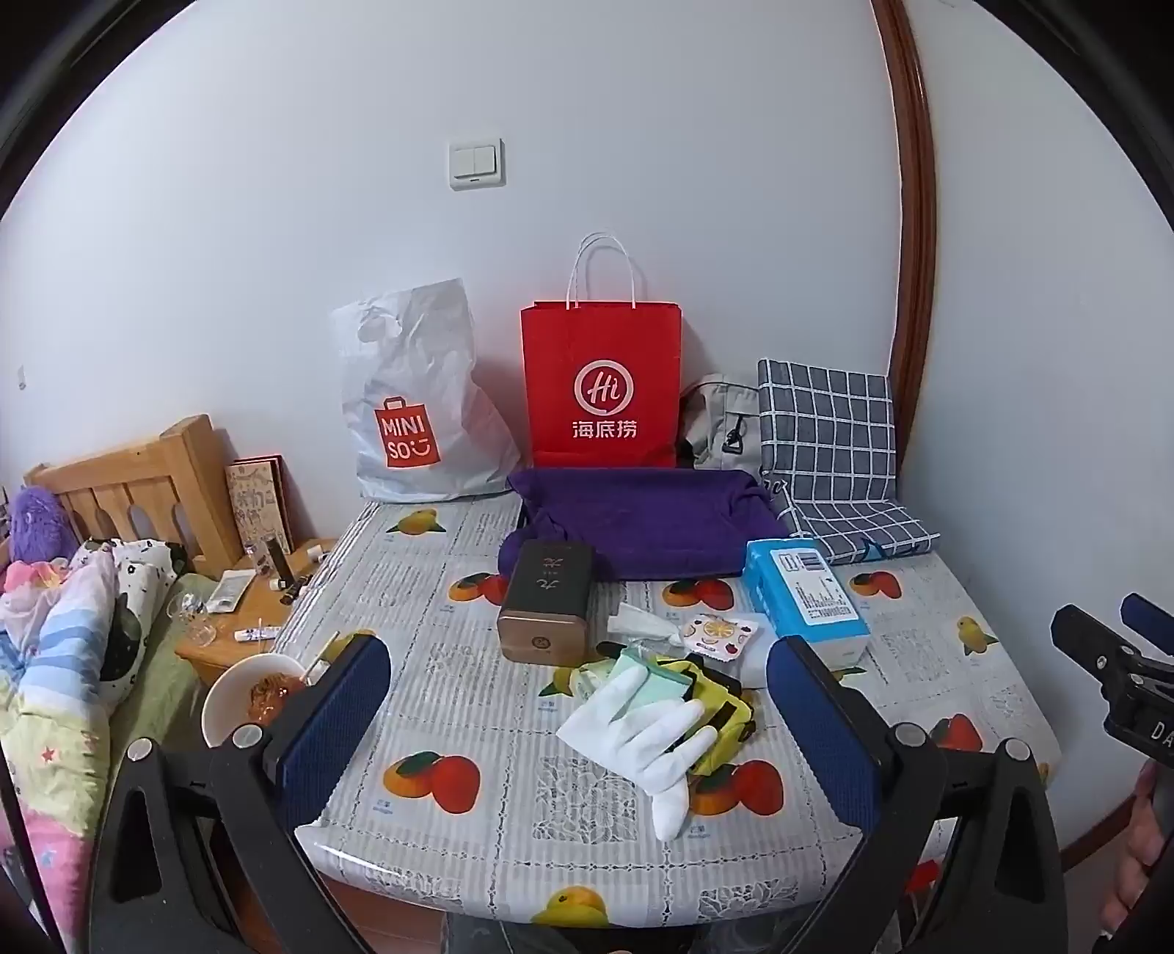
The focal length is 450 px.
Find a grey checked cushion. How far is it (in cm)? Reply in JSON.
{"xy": [829, 442], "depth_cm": 60.9}
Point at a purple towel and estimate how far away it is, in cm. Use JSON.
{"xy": [650, 521], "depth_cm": 61.6}
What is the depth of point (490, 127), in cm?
51.7
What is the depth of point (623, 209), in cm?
60.0
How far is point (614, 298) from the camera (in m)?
0.678
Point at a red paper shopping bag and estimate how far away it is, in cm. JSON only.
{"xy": [601, 362], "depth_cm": 61.6}
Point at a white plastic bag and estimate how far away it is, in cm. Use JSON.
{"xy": [430, 435], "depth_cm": 57.8}
